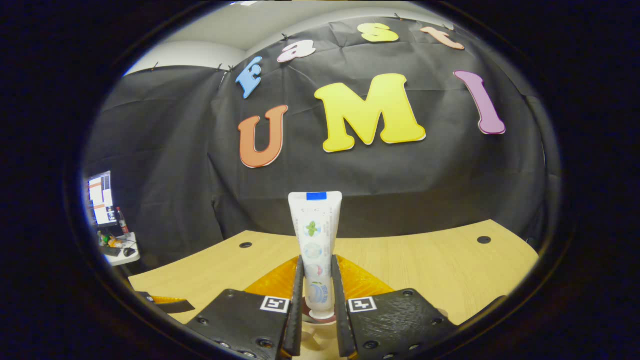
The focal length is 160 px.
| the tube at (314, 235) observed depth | 0.114 metres |
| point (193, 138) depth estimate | 0.786 metres |
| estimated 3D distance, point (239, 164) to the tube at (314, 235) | 0.745 metres |
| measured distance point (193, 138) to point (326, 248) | 1.170 metres |
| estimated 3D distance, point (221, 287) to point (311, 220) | 0.412 metres |
